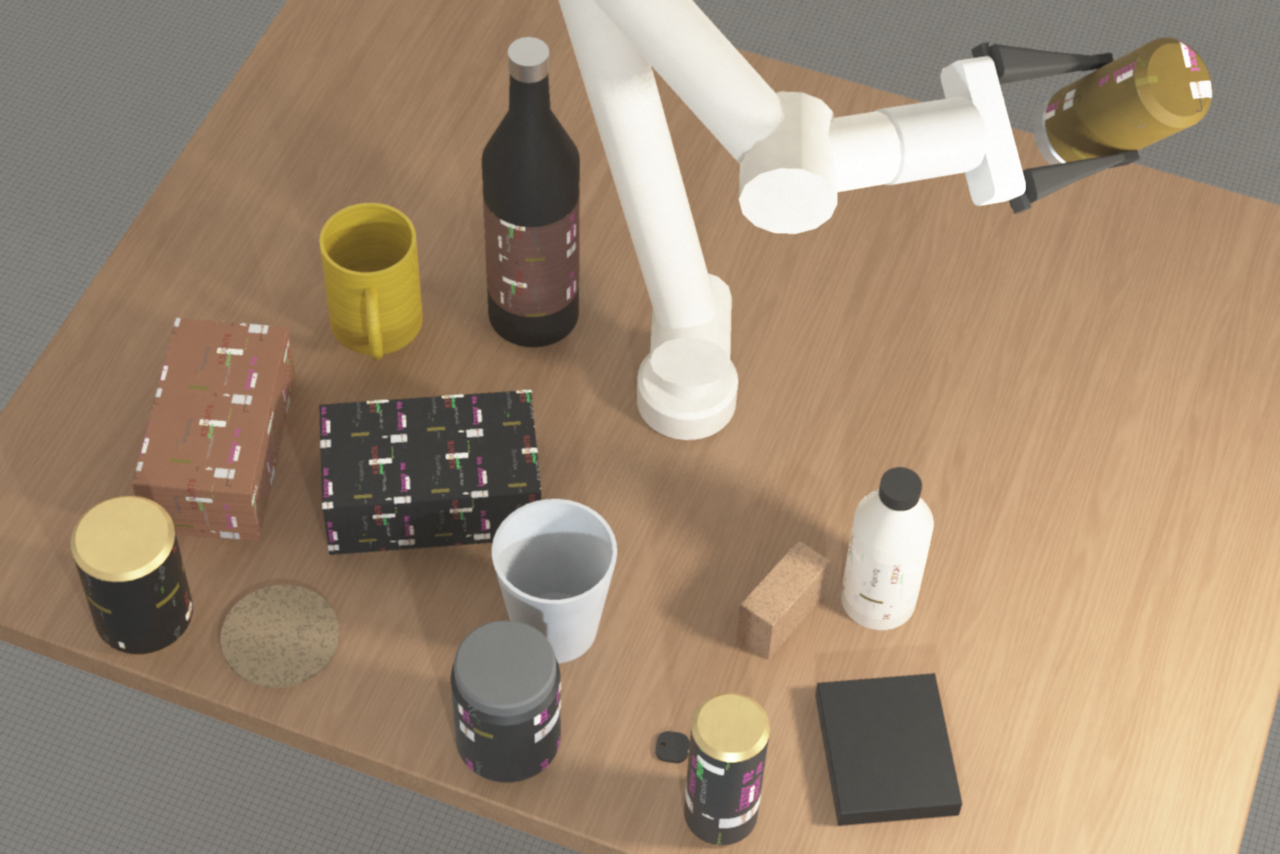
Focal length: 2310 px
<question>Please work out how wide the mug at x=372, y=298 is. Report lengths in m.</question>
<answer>Close to 0.07 m.</answer>
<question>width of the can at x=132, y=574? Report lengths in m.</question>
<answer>My estimate is 0.07 m.</answer>
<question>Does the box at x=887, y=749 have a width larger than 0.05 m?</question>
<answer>yes</answer>
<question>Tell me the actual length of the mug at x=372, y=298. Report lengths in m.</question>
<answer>I'd put the mug at x=372, y=298 at 0.13 m.</answer>
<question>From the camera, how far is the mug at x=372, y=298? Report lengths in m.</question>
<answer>Roughly 1.82 m from the viewpoint.</answer>
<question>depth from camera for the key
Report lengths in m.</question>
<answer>The camera is 1.69 m from the key.</answer>
